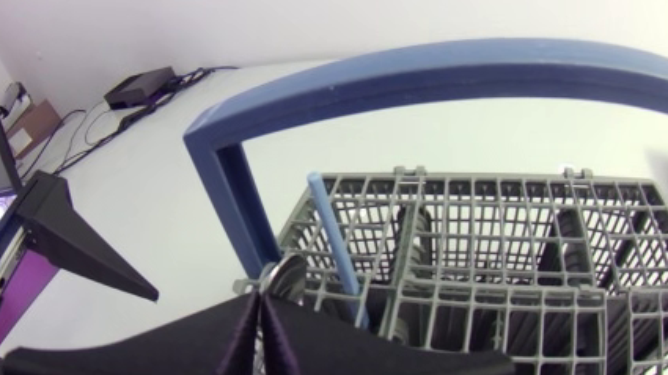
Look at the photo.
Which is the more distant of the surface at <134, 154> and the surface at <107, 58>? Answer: the surface at <107, 58>
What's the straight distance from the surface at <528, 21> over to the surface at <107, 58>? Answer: approx. 123.2 centimeters
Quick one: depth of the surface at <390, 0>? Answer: approx. 55.8 centimeters
